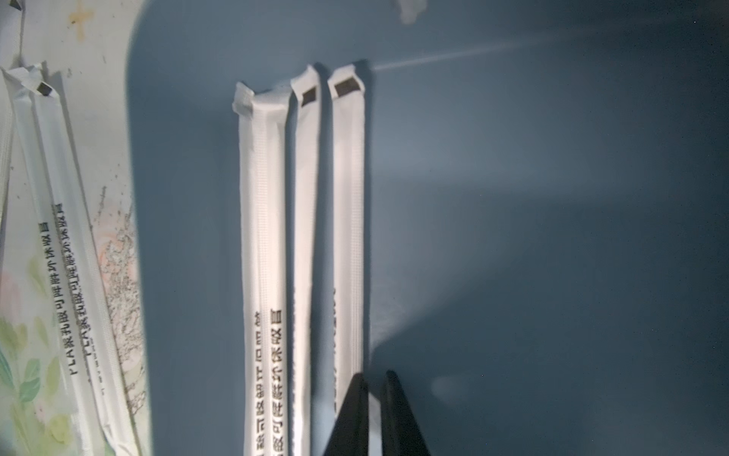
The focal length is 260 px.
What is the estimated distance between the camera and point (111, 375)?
15.9 cm

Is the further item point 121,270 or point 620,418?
point 121,270

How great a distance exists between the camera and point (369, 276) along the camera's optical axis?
93mm

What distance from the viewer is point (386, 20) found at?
7.4 cm

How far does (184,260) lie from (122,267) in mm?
103

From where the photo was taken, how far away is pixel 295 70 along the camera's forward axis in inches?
3.58

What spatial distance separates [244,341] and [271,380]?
0.020 meters

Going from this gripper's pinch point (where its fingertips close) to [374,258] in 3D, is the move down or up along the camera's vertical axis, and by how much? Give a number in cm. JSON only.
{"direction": "up", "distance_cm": 4.2}

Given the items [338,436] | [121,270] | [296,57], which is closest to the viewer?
[338,436]

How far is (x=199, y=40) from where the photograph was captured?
76 millimetres

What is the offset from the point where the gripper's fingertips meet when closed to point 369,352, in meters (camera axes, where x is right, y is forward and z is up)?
(0.001, 0.000, 0.010)

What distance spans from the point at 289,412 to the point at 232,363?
0.031m

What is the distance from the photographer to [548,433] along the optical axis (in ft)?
0.259

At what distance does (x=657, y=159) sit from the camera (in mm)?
66

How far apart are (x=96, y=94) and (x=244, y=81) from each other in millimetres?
124

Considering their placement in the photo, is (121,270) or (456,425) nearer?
(456,425)

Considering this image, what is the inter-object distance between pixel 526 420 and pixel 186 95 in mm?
146

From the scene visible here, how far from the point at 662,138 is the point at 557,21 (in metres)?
0.039

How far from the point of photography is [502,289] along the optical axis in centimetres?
8.0

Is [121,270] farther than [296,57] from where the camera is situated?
Yes

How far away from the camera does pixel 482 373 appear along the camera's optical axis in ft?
0.275

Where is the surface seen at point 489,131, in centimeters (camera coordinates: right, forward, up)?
(3.8, 7.8, 2.9)

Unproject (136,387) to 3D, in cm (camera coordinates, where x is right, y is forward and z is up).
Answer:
(-13.8, 15.4, -8.6)

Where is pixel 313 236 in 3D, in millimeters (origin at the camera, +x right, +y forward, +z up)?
(-20, 99, -1)

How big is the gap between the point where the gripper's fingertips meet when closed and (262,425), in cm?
5.6

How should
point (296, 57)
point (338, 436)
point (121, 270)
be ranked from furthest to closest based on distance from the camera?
point (121, 270) → point (296, 57) → point (338, 436)

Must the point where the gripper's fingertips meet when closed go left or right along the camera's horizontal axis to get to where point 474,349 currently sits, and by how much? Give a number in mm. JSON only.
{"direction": "right", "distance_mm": 35}
